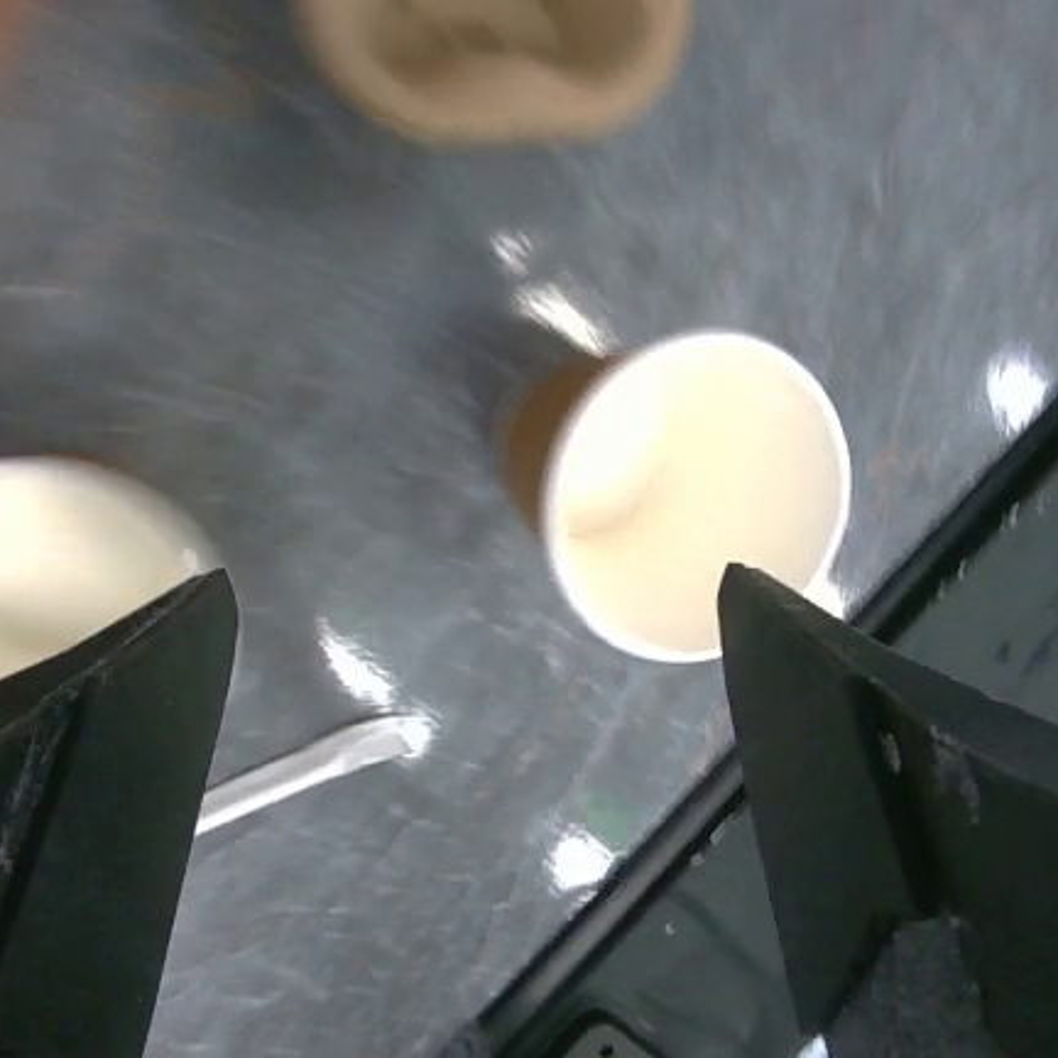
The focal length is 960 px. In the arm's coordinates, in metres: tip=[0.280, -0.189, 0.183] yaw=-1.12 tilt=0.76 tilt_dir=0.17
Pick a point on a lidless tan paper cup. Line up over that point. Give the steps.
Lidless tan paper cup: at (662, 464)
Spot straight below the gripper: (347, 449)
Gap right in the picture ≈ 0.113 m
Gap up in the picture ≈ -0.010 m
Picture right, in the arm's axes = (cos(yaw), sin(yaw)) = (cos(-1.12), sin(-1.12)) = (0.436, -0.900)
Picture up, in the arm's axes = (-sin(yaw), cos(yaw)) = (0.900, 0.436)
Move = gap right * picture right + gap up * picture up = 0.113 * (0.436, -0.900) + (-0.010) * (0.900, 0.436) = (0.040, -0.106) m
Target = tip + move = (0.280, -0.189) + (0.040, -0.106) = (0.320, -0.295) m
Length of the move = sqrt(0.040^2 + (-0.106)^2) = 0.113 m
Lined up before moving (within 0.02 m)? 0.113 >= 0.02, so no
